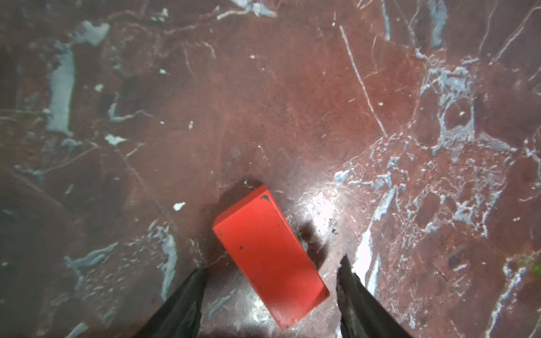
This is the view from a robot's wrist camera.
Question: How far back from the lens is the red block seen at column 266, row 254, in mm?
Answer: The red block seen at column 266, row 254 has a depth from the camera of 88mm.

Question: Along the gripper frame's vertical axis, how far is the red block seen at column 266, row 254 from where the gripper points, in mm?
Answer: The gripper's vertical error to the red block seen at column 266, row 254, expressed in its own frame, is 15mm up.

